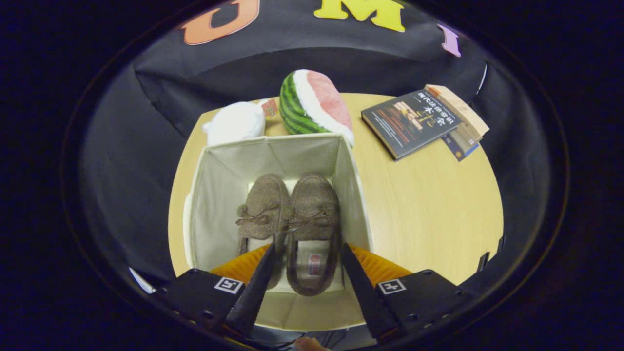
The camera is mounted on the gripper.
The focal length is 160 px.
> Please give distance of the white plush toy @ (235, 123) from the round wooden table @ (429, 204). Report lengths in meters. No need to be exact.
I'd say 0.49 meters.
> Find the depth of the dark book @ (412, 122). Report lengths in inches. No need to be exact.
Its depth is about 13 inches.
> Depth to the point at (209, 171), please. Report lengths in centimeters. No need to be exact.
Roughly 18 centimeters from the viewpoint.
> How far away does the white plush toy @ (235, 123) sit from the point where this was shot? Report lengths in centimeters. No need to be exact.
Looks like 28 centimeters.
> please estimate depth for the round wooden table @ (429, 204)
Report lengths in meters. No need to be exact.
0.31 meters, roughly.
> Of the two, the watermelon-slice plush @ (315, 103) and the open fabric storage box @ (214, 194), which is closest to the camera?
The open fabric storage box, it seems.
